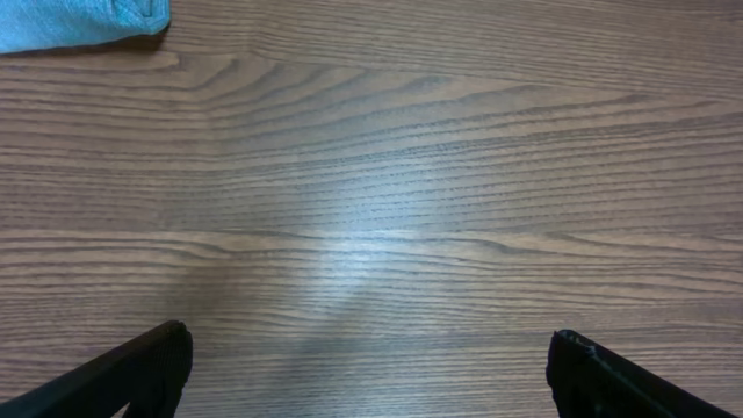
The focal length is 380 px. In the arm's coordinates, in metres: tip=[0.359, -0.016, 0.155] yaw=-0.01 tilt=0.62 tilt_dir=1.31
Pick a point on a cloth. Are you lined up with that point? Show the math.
Cloth: at (42, 23)
Spot straight below the gripper: (328, 294)
Gap right in the picture ≈ -0.170 m
Gap up in the picture ≈ 0.153 m
Picture right, in the arm's axes = (cos(yaw), sin(yaw)) = (cos(-0.01), sin(-0.01)) = (1.000, -0.010)
Picture up, in the arm's axes = (-sin(yaw), cos(yaw)) = (0.010, 1.000)
Move = gap right * picture right + gap up * picture up = -0.170 * (1.000, -0.010) + 0.153 * (0.010, 1.000) = (-0.168, 0.155) m
Target = tip + move = (0.359, -0.016) + (-0.168, 0.155) = (0.191, 0.139) m
Length of the move = sqrt((-0.168)^2 + 0.155^2) = 0.229 m
Lined up (within 0.02 m)? 0.229 >= 0.02, so no
